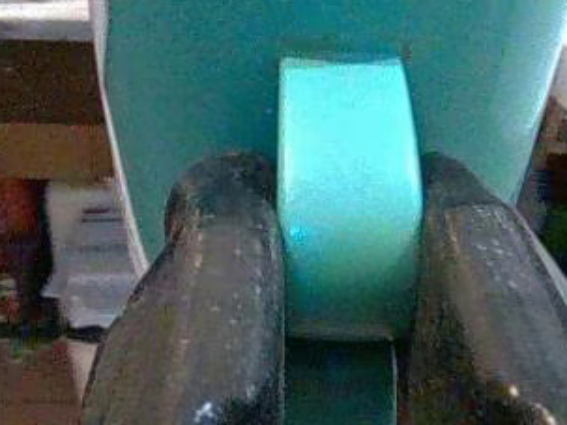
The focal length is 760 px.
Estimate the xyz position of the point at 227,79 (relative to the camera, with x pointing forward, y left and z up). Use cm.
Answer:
(9.1, 0.7, 1.6)

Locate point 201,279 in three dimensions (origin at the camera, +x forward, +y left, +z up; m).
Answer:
(0.066, 0.007, -0.006)

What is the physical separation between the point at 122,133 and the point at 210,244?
51 mm

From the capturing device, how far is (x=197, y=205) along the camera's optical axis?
3.08 inches

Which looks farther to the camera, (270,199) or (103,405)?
(270,199)

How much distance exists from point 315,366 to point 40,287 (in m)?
1.191

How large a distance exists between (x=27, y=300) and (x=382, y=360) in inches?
47.78

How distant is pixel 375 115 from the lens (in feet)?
0.265

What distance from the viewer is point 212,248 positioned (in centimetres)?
7.1

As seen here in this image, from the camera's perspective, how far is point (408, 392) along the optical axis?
8.4 centimetres

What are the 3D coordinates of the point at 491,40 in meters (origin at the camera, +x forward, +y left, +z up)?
(0.090, -0.025, 0.021)

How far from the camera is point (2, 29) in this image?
0.494 meters

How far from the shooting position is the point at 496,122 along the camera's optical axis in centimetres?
10.3

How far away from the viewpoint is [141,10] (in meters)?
0.092

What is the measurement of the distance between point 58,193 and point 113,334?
1.074 meters

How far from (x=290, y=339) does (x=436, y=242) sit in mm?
23

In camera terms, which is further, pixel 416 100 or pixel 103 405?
pixel 416 100

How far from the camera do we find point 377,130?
0.262 ft

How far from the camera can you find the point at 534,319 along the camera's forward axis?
0.210 feet
